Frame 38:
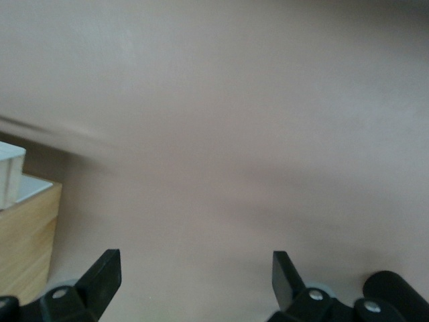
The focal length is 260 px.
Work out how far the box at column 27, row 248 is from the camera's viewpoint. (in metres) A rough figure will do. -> 0.47 m
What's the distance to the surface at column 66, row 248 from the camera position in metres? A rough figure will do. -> 0.57 m
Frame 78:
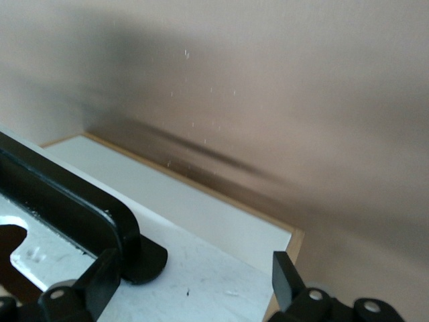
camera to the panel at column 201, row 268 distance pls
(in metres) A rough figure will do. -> 0.17 m
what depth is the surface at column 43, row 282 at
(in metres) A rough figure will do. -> 0.15 m
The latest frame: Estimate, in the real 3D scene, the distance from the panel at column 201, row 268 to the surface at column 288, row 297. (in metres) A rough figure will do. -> 0.07 m
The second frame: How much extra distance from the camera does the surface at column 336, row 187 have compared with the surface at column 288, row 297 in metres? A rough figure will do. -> 0.12 m
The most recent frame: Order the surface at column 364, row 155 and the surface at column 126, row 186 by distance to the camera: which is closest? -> The surface at column 364, row 155
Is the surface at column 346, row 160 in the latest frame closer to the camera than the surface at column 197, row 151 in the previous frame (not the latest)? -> Yep
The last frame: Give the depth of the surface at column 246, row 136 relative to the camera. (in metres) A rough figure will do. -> 0.26 m
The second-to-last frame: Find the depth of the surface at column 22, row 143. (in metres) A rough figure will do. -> 0.51 m
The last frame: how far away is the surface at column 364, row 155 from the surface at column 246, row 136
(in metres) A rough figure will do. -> 0.11 m
